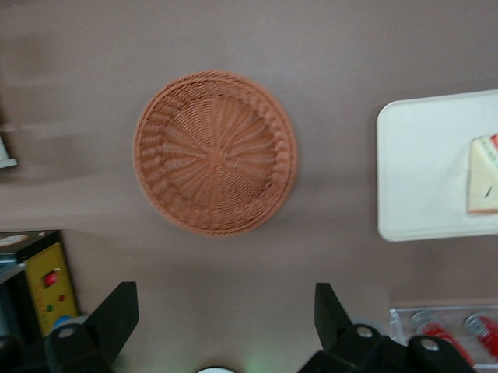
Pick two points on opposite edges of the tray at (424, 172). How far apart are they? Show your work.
Actual size: about 26.9 cm
Edge pixels: (437, 96), (437, 238)
Size in the image = 238 - 96 = 142 px
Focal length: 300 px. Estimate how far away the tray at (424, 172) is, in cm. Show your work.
Distance from the camera = focal length * actual size / size in the image = 300 * 26.9 / 142 = 56.8 cm
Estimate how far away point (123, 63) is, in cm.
55.6
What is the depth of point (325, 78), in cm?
53.6
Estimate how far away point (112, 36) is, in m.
0.547
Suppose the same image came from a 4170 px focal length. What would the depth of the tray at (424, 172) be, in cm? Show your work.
Distance from the camera = focal length * actual size / size in the image = 4170 * 26.9 / 142 = 790.0 cm
